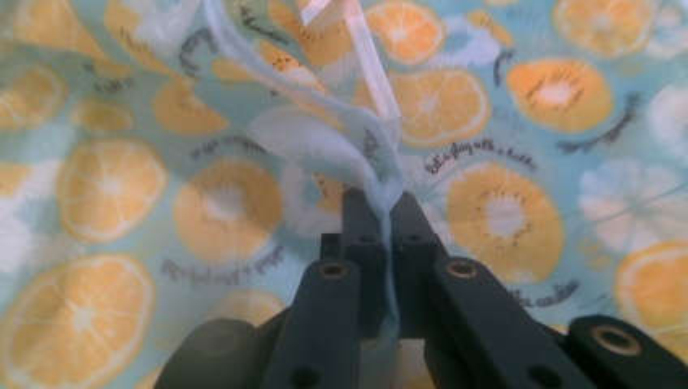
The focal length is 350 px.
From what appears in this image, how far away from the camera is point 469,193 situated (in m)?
0.142

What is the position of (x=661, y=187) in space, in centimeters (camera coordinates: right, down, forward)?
(12.4, -0.3, 13.6)

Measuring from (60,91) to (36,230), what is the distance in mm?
71

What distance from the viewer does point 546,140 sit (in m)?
0.151

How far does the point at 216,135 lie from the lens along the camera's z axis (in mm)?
149

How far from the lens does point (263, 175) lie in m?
0.147

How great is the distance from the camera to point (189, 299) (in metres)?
0.129

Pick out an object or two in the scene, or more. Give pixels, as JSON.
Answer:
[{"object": "handle strap", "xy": [369, 73]}]

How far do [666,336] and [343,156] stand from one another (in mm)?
105

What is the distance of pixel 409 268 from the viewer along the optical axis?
0.252 ft

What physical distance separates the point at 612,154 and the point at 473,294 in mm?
126

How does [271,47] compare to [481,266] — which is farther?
[271,47]

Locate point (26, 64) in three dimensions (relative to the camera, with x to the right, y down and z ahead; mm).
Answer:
(-159, -65, 176)

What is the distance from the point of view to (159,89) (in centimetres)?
15.8

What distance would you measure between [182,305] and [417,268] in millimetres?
94

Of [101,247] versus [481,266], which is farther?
[101,247]

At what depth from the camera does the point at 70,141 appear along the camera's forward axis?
0.545 ft

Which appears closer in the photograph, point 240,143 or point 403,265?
point 403,265
